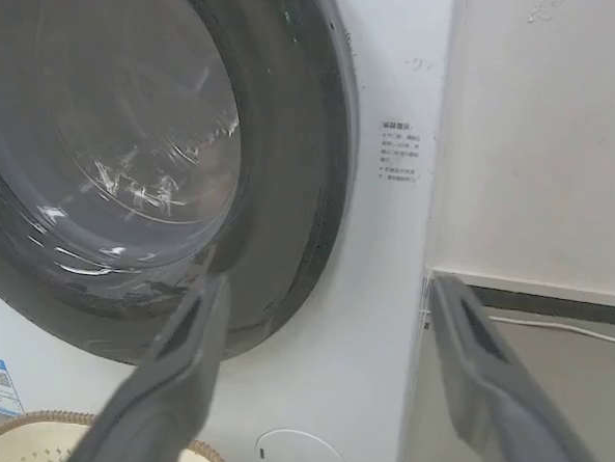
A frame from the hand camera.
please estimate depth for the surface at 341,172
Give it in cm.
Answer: 36.7 centimeters
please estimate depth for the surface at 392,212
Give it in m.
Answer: 0.418 meters
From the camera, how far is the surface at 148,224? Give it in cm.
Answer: 55.2 centimeters
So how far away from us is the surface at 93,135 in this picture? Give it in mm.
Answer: 532 millimeters
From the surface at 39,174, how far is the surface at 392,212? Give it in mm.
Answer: 397 millimeters
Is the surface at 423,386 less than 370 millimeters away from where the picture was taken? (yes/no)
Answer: no
